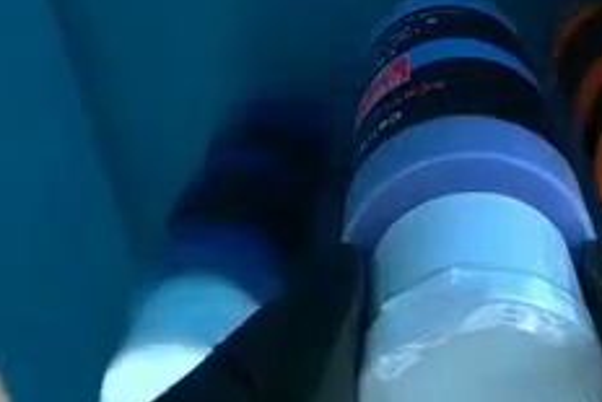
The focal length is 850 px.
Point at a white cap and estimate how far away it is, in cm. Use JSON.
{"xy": [483, 366], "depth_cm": 8.7}
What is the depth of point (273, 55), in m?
0.23
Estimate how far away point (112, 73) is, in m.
0.23
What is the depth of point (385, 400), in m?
0.09
